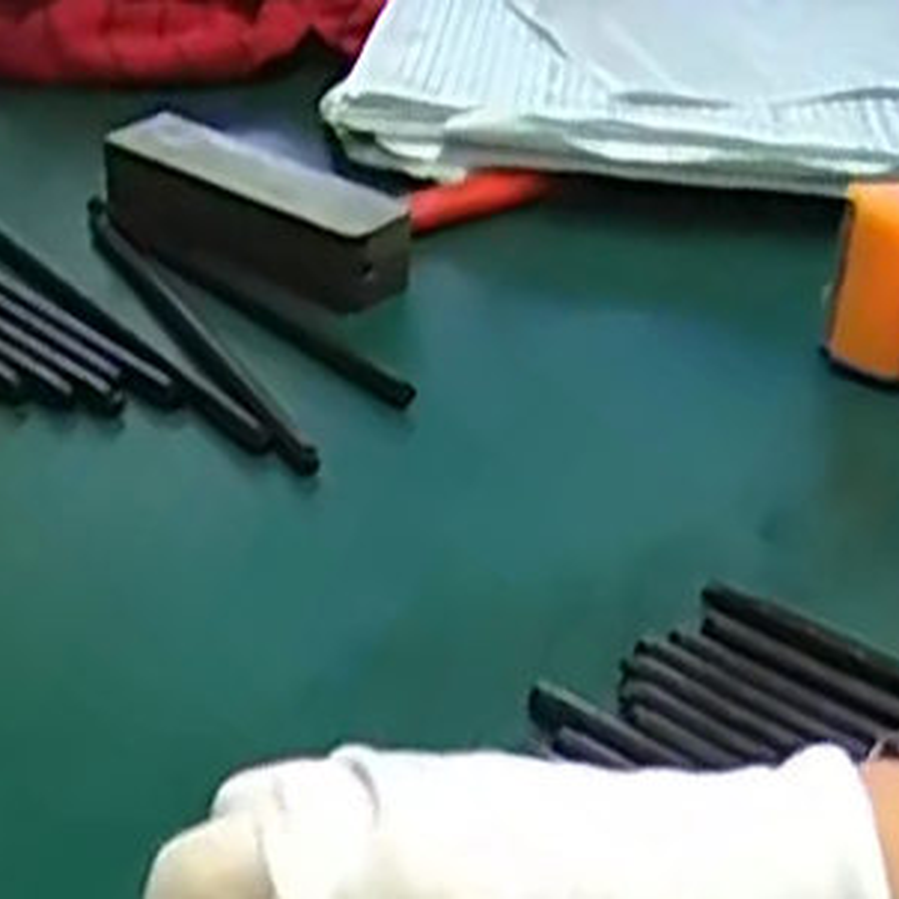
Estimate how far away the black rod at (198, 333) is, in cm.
55.5
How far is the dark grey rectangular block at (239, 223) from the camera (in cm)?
59.6
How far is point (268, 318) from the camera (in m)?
0.567
